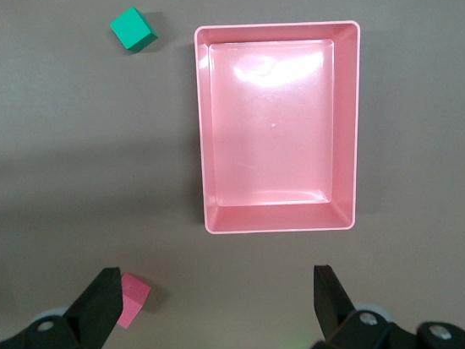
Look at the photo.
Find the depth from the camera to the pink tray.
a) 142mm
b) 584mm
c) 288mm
b) 584mm
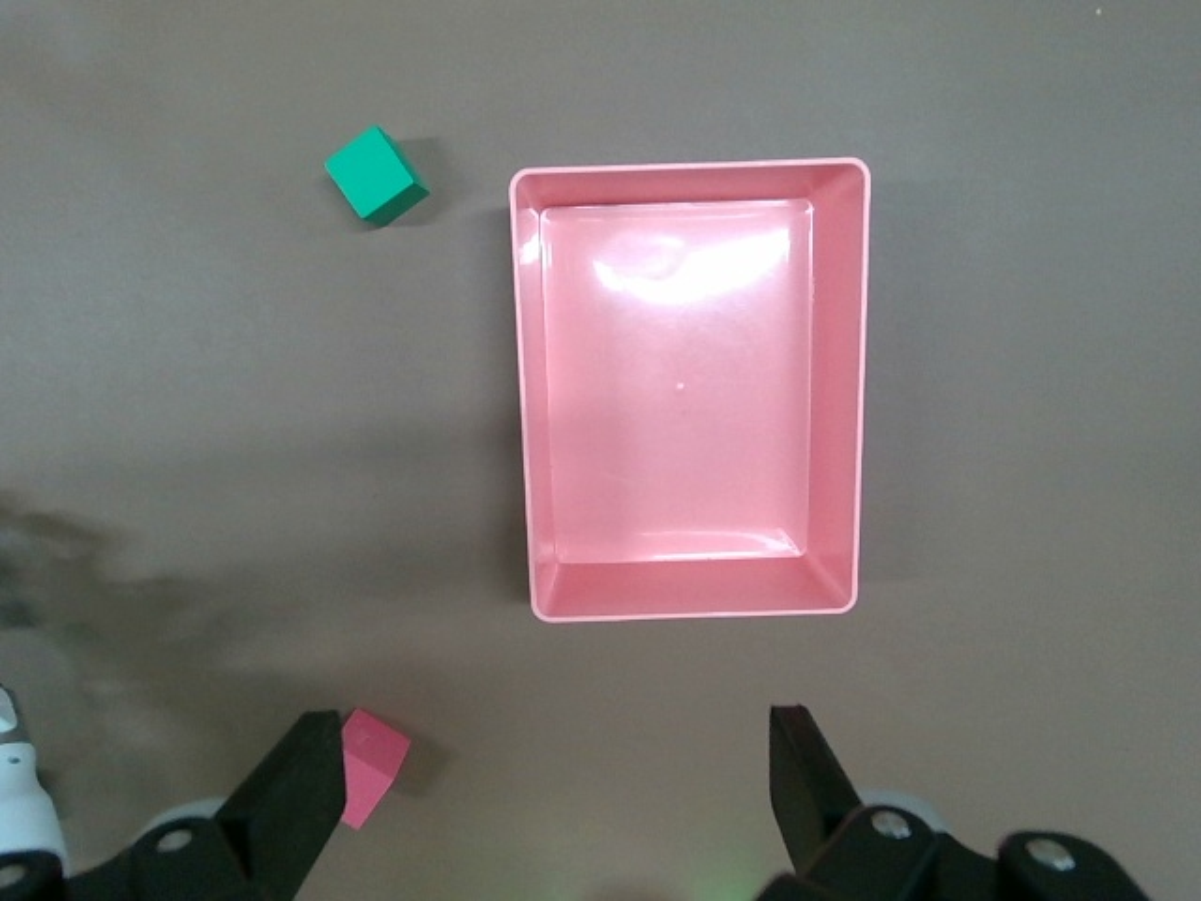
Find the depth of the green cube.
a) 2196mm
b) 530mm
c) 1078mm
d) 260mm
b) 530mm
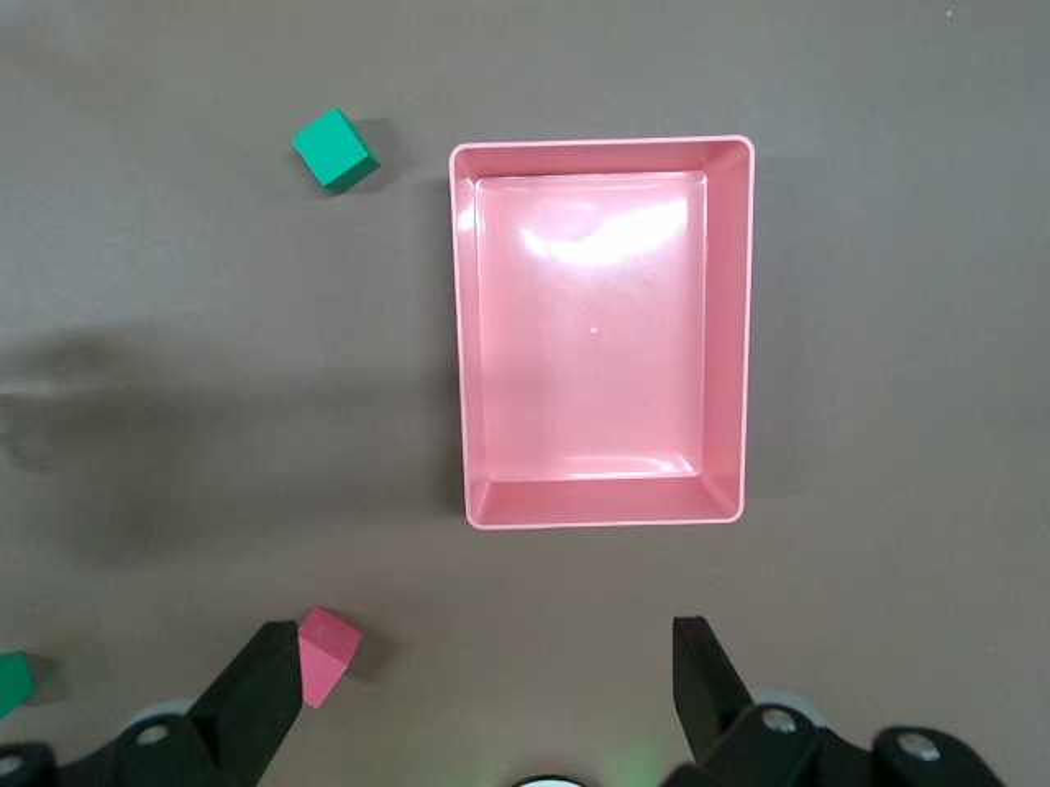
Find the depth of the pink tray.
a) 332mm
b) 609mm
b) 609mm
